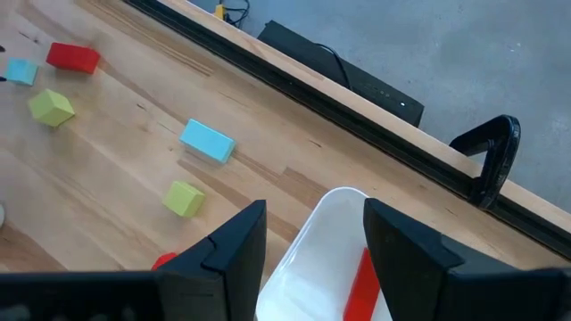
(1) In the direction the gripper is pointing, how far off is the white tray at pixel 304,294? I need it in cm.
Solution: About 14.8 cm.
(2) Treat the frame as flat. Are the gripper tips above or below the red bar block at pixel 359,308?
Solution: The gripper tips appear above the red bar block at pixel 359,308 in the frame.
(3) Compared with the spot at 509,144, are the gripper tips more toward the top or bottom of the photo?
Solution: The gripper tips are nearer the bottom of the photo than the spot at 509,144.
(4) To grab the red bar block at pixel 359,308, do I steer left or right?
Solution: Right, as far as I can tell.
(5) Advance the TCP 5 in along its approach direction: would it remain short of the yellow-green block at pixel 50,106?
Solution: Yes.
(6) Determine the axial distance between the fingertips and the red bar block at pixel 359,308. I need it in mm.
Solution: 129 mm forward.
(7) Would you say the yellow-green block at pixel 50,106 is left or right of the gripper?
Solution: I'd say left.
